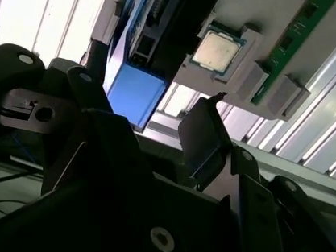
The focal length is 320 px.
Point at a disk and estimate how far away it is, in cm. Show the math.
Location: (135, 95)
Edges: (114, 84), (156, 107)
Span in pixels = sqrt((156 - 114)**2 + (107 - 84)**2) = 48 px
Actual span ~ 2.2 cm
Depth = focal length * actual span / span in pixels = 320 * 2.2 / 48 = 14.7 cm
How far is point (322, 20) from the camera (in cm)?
27.2
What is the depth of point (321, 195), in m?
0.389
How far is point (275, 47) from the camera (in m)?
0.283
